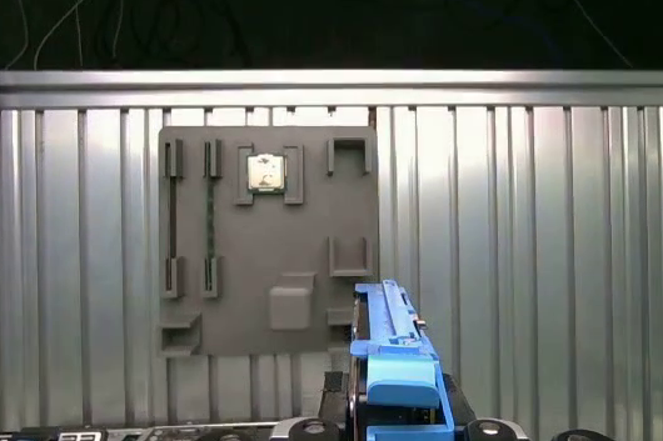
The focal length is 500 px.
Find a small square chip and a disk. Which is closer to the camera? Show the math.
Small square chip: pixel (265, 173), depth ≈ 46.0 cm
Disk: pixel (394, 365), depth ≈ 12.4 cm
Comparison: 12.4 < 46.0
Closer: disk
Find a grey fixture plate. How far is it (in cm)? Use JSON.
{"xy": [269, 240], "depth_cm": 47.0}
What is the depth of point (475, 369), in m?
0.49
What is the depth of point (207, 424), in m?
0.47
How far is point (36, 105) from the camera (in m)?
0.47
